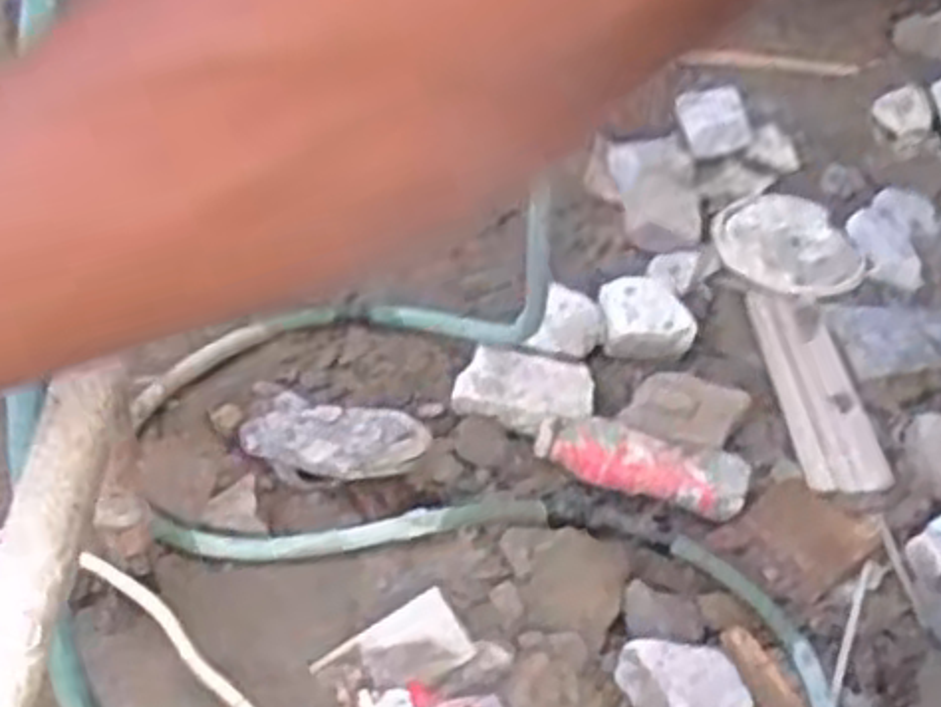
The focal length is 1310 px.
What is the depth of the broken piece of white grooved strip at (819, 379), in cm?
130.9
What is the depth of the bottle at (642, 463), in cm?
118.2
